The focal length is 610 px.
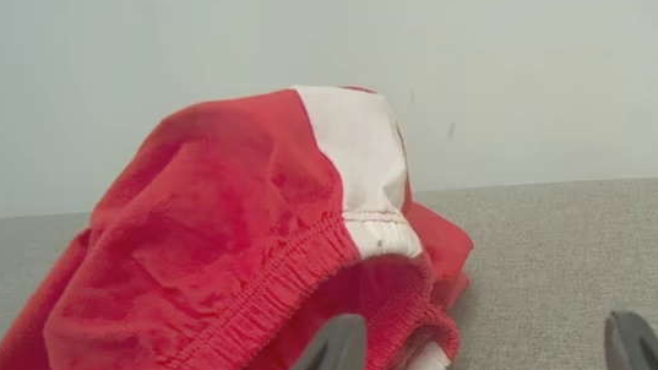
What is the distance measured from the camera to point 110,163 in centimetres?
76.2

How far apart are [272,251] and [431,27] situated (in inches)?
17.22

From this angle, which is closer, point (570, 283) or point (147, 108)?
point (570, 283)

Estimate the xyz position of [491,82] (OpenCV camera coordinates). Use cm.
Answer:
(15.3, -9.9, 58.3)

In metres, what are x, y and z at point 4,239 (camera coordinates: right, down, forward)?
(-0.237, 0.046, 0.531)

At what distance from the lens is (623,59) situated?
0.532 meters

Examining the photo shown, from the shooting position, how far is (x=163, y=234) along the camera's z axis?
21.3 cm

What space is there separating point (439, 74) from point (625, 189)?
256mm

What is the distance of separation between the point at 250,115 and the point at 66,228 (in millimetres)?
354

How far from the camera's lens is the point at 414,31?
59.6 centimetres

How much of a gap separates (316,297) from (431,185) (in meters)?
0.447

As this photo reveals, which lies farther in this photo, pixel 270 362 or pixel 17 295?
pixel 17 295

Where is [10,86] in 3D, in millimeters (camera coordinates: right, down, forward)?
(-324, -95, 775)

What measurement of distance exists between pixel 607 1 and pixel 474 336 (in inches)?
15.55

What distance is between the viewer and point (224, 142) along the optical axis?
0.739 ft

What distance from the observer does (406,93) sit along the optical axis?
0.617 meters

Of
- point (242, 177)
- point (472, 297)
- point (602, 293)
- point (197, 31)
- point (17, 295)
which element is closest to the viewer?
point (242, 177)

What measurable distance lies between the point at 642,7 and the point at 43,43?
591mm

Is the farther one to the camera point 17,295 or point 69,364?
point 17,295

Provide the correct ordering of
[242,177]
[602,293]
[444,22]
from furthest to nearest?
[444,22]
[602,293]
[242,177]

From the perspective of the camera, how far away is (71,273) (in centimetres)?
21.5

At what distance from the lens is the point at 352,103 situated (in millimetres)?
231

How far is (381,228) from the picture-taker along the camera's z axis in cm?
19.3
